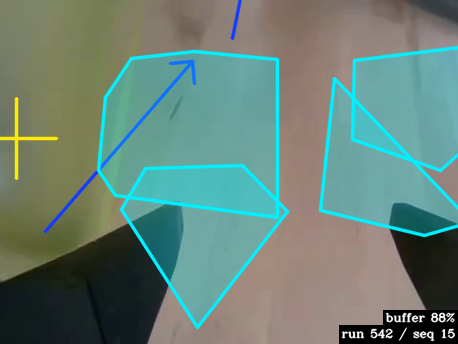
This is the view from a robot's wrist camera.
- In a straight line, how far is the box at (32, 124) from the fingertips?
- approximately 197 mm
